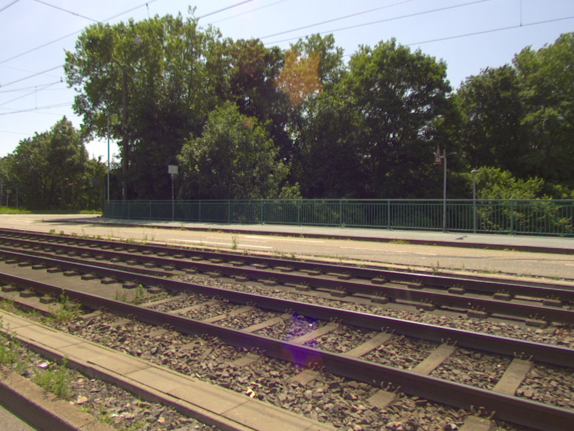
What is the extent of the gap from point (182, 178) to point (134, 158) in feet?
13.3

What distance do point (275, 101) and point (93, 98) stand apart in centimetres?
1669

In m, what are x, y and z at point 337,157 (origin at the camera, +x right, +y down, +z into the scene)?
(4.44, -5.06, 41.85)

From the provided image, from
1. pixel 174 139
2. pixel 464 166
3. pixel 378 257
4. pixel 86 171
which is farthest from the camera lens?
pixel 86 171

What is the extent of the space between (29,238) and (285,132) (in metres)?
32.2

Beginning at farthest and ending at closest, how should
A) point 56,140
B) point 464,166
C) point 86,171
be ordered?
point 86,171 > point 56,140 > point 464,166

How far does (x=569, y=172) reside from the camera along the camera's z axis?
4411 centimetres

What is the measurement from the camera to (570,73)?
152 feet

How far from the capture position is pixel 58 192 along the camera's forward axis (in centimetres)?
6461

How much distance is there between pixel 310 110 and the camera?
51628 millimetres

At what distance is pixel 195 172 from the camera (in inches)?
1167

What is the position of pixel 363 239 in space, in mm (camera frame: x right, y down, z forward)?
(2739, 836, 17420)

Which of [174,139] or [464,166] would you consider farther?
[464,166]

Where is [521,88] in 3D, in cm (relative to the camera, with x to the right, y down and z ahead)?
(2290, -1217, 4737)

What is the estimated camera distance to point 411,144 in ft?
119

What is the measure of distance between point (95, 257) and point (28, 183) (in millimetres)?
59006

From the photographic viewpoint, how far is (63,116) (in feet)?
191

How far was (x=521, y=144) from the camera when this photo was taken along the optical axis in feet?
149

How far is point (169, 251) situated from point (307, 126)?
33.4 metres

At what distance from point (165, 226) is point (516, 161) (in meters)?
35.8

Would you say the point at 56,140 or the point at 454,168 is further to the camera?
the point at 56,140

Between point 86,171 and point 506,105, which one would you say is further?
point 86,171

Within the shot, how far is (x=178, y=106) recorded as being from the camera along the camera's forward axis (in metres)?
34.3
